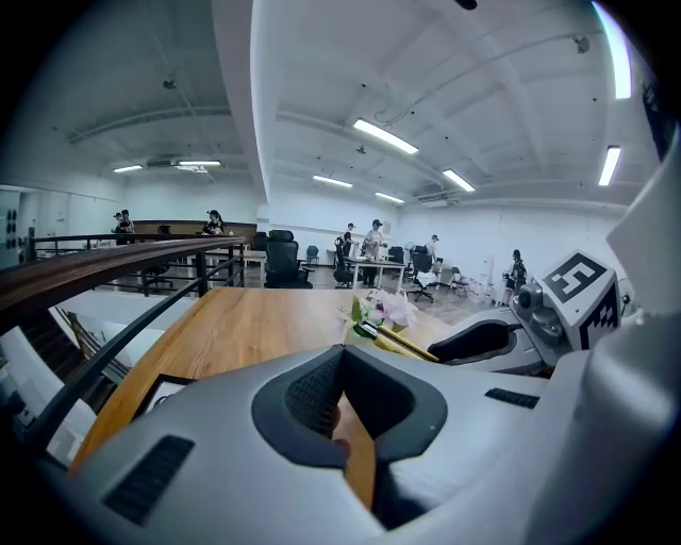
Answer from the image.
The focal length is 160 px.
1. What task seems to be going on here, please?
Possibly handling flowers on a table.
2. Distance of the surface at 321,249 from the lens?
~5.9 m
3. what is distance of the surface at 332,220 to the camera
~5.9 m
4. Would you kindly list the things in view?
In view are a wooden table, flowers, grippers, a black and white marker, a railing, office chairs, desks, people and ceiling lights.
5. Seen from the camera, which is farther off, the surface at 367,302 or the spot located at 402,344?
The surface at 367,302
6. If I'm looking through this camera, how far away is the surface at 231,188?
~4.4 m
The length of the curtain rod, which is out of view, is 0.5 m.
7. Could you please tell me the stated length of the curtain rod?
0.5 m
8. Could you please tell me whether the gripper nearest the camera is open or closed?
It looks partly open.
